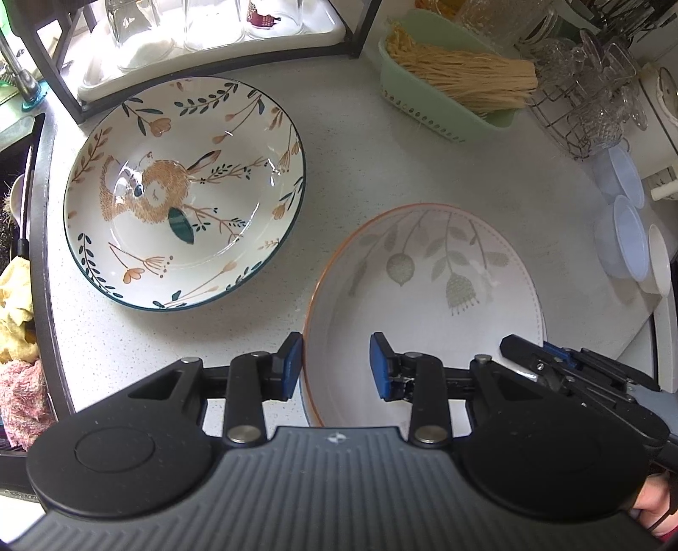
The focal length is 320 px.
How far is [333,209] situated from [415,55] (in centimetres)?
15.9

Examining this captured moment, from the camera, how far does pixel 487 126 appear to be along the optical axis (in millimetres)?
218

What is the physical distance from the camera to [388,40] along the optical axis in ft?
0.727

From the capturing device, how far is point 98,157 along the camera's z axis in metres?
0.186

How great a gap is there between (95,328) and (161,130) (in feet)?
0.536

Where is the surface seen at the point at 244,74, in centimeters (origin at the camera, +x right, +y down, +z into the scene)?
(-8.8, -17.8, 24.8)

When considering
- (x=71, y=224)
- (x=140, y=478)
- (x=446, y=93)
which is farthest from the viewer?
(x=446, y=93)

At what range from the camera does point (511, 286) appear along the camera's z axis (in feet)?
0.767

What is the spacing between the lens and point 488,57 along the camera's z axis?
8.66 inches

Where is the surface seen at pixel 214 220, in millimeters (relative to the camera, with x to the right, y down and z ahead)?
(-87, -33, 211)

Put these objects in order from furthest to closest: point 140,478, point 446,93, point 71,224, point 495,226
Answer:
point 495,226, point 446,93, point 71,224, point 140,478

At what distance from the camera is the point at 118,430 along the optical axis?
0.051 meters

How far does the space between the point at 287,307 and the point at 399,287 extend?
0.266 feet

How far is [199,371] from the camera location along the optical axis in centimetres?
8.8

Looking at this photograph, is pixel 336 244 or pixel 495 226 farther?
pixel 495 226

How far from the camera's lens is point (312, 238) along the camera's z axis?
0.762 ft

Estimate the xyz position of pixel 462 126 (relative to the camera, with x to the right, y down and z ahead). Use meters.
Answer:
(0.105, -0.119, 0.239)

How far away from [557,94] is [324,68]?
37.4 cm

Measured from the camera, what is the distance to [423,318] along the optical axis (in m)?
0.233

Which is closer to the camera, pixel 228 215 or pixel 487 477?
pixel 487 477

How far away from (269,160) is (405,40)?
0.168 meters

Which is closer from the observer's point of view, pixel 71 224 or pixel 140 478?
pixel 140 478

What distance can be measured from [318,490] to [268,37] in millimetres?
331
